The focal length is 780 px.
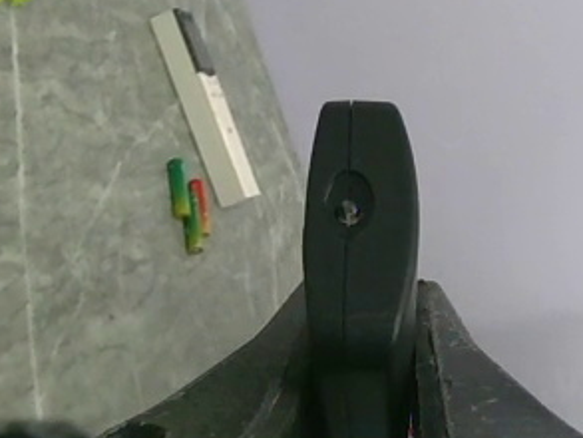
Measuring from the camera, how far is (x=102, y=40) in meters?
0.527

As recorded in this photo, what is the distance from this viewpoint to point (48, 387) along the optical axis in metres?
0.373

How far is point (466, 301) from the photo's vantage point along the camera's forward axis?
31.85 inches

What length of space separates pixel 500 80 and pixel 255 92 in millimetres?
250

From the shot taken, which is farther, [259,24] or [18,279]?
[259,24]

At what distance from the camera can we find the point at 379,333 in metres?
0.090

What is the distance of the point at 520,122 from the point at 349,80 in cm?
18.8

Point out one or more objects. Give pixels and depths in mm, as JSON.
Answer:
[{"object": "spare batteries", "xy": [190, 204], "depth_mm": 544}]

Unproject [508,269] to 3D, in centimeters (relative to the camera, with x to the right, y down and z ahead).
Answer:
(22.7, 5.3, 79.3)

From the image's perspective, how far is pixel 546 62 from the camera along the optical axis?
766mm

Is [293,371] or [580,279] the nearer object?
[293,371]

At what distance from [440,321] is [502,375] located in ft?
0.073

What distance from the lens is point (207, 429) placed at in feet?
0.264

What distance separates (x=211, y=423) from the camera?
0.271ft

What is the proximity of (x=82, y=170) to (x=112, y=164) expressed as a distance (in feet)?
0.106

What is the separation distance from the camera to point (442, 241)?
813mm

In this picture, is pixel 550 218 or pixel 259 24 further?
pixel 259 24

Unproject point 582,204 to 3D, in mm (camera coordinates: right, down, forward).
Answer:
(297, -15, 765)
